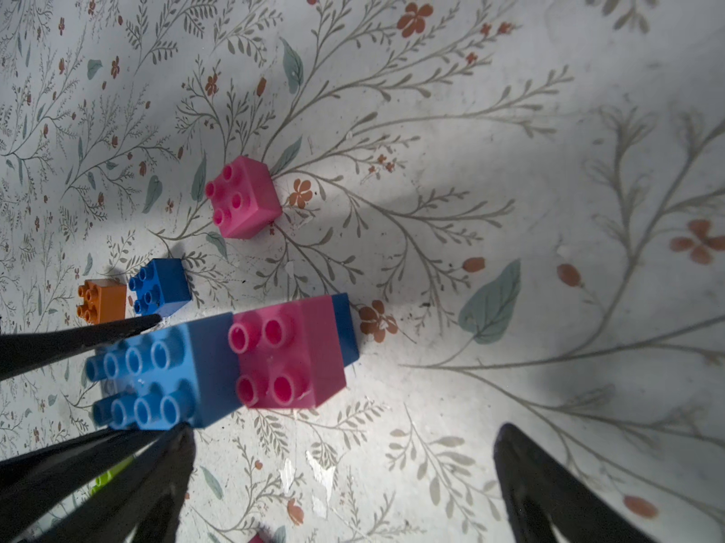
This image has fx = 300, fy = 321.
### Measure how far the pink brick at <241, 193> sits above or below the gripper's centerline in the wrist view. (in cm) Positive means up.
+4.9

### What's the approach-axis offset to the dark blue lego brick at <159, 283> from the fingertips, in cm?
11.4

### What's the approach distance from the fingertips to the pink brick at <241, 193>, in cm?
9.2

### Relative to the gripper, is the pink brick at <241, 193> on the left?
Yes

